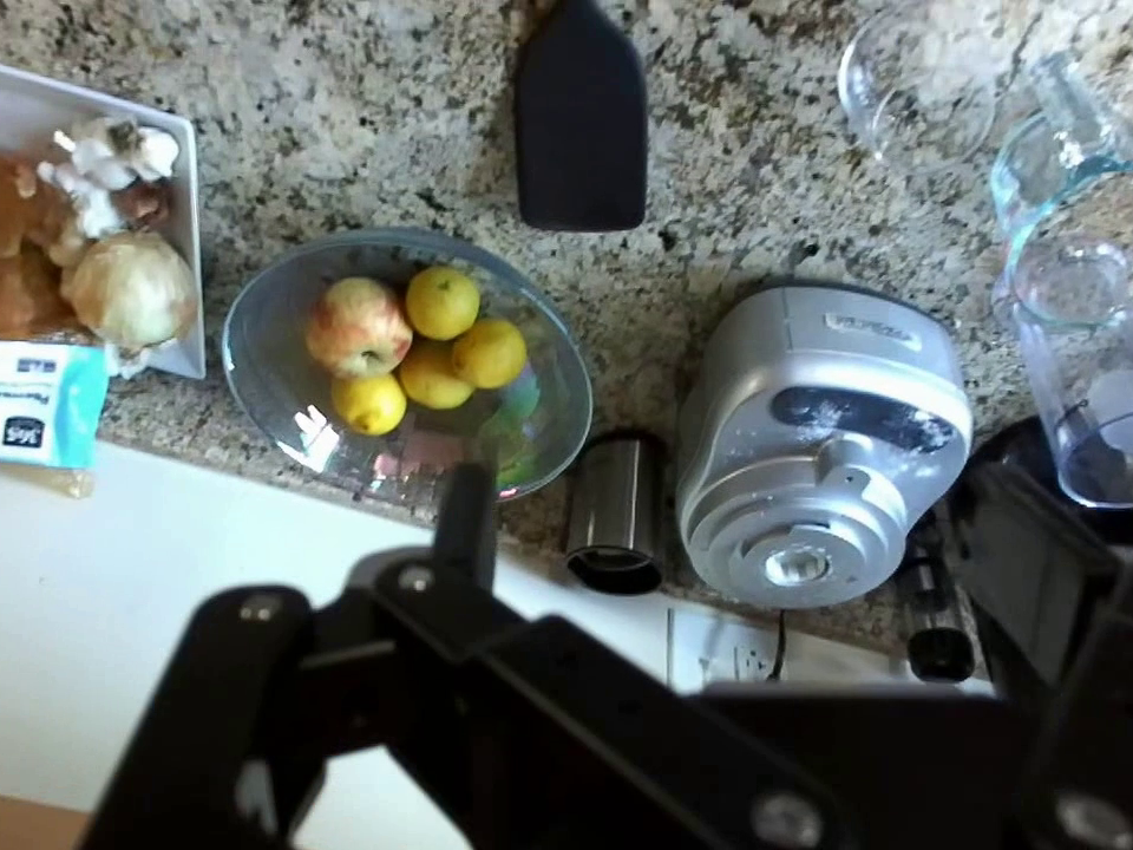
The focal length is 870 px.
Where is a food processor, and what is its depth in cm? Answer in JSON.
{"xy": [827, 448], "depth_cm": 64.6}
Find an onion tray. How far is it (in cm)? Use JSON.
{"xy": [188, 235], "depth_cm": 69.2}
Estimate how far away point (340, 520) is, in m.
0.803
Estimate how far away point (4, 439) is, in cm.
70.1
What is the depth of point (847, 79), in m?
0.569
